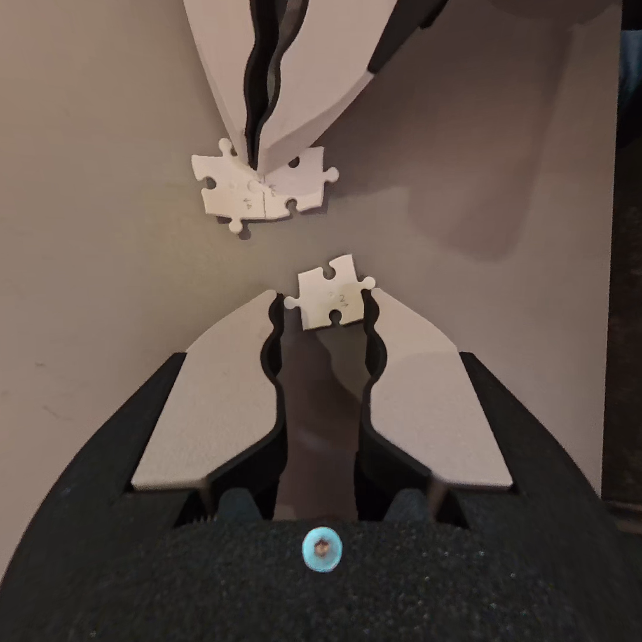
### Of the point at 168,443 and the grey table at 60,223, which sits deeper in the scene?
It's the grey table at 60,223.

